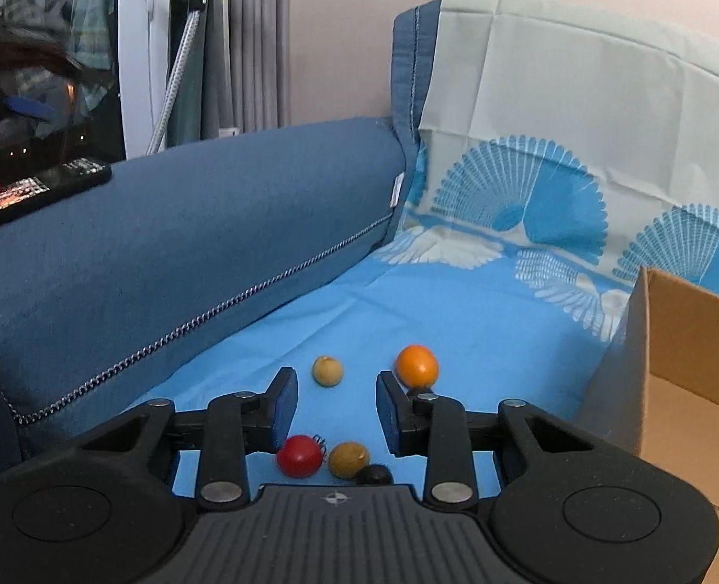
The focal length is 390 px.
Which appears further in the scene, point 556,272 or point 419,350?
point 556,272

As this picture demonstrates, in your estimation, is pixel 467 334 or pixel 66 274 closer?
pixel 66 274

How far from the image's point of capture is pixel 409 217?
630mm

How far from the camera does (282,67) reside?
0.876 meters

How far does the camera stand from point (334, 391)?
1.077ft

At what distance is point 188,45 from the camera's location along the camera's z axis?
58.1 cm

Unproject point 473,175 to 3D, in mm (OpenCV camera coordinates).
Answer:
(172, -173, 553)

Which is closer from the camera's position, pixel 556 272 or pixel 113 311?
pixel 113 311

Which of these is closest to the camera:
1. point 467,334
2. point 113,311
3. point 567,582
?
point 567,582

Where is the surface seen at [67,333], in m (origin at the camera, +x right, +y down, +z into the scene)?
(-0.211, 0.031, 0.225)

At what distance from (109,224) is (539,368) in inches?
16.10

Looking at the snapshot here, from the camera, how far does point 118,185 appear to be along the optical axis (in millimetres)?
276

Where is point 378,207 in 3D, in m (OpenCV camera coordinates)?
(0.027, -0.122, 0.555)

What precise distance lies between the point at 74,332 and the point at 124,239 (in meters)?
0.082

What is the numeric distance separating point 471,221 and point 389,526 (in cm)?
57.5

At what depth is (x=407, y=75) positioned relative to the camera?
22.51 inches

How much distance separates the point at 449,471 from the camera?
0.212ft

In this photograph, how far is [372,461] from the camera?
0.882ft

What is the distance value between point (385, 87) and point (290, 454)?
794 millimetres

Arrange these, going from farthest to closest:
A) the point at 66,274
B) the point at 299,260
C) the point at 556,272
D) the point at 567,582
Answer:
1. the point at 556,272
2. the point at 299,260
3. the point at 66,274
4. the point at 567,582

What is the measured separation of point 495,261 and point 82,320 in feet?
1.690

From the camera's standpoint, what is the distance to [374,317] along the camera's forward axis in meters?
0.423

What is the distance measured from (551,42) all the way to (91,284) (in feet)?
2.078
